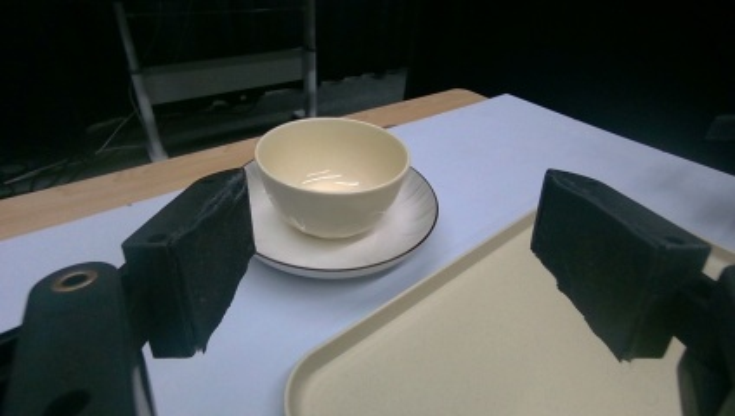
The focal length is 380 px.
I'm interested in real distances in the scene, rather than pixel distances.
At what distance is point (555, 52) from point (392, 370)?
911 millimetres

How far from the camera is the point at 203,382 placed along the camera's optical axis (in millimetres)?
211

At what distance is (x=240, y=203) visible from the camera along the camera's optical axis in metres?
0.094

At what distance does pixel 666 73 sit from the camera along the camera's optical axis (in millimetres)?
689

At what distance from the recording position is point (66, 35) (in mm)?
1310

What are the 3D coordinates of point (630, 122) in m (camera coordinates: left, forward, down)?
(-0.537, 0.756, -0.173)

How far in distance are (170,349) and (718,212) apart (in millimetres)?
529

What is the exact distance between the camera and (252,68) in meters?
1.710

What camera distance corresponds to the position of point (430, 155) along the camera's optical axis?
460 mm

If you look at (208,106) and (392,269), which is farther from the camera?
(208,106)

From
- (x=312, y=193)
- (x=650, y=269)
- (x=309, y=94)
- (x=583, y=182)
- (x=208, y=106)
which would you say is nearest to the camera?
(x=650, y=269)

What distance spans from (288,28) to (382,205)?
6.127 feet

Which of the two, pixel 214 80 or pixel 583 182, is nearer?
pixel 583 182

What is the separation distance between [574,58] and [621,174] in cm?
50.9

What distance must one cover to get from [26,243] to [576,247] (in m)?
0.373

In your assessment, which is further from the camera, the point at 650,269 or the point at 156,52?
the point at 156,52

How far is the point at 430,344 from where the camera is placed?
0.242 m

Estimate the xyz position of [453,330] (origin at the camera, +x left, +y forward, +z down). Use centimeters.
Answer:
(-5.9, 25.1, 8.3)

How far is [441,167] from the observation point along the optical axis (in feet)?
1.434

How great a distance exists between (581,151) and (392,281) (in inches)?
14.36

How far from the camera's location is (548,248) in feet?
0.317

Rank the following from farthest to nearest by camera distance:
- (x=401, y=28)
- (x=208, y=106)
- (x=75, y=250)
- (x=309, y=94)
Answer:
1. (x=401, y=28)
2. (x=208, y=106)
3. (x=309, y=94)
4. (x=75, y=250)

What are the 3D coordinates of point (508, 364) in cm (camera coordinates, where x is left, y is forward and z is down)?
(-9.0, 23.4, 9.9)
